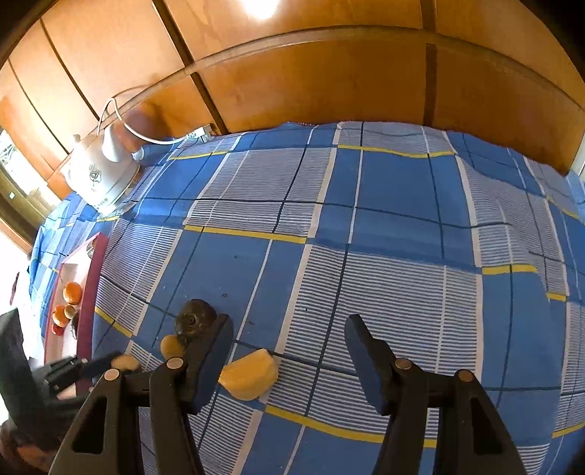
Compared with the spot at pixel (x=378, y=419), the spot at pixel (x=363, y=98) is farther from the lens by 182 millimeters.
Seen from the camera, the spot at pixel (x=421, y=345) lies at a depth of 143 millimeters.
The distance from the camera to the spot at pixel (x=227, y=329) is 101 millimeters.
